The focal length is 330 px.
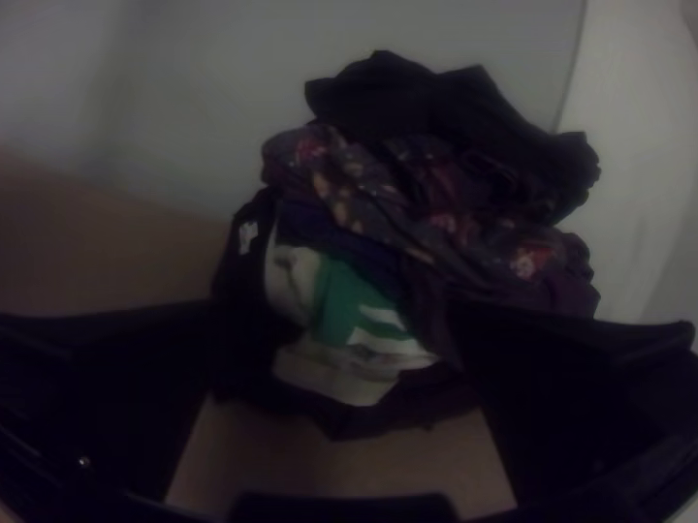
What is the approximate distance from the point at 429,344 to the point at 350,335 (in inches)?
2.23

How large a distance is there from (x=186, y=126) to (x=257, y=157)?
0.164 metres

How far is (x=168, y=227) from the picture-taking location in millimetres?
461

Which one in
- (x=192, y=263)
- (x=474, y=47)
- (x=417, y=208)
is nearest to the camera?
(x=417, y=208)

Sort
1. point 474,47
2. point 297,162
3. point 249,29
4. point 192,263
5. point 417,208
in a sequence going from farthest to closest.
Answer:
1. point 474,47
2. point 249,29
3. point 192,263
4. point 297,162
5. point 417,208

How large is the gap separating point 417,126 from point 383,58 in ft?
0.217

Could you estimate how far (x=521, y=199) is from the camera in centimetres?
20.7

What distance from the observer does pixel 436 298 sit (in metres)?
0.209

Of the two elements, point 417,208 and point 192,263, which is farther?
point 192,263

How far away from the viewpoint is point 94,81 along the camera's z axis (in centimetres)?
48.5

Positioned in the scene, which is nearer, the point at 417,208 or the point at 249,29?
the point at 417,208

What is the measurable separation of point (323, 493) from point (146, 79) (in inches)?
28.79

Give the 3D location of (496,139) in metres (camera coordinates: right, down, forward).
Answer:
(0.105, -0.083, 0.206)

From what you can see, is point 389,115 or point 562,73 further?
point 562,73

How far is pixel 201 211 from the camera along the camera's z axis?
25.54 inches

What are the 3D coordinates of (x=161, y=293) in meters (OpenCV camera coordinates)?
(-0.203, 0.040, 0.321)

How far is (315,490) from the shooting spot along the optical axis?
0.192 meters

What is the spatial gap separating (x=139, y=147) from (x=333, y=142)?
22.53 inches

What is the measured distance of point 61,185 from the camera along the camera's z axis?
1.358ft

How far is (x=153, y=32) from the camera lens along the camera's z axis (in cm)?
46.8

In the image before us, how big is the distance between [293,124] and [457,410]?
1.832ft

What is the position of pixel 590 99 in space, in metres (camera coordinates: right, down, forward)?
(0.654, -0.409, 0.635)

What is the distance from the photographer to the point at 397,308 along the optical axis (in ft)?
0.768
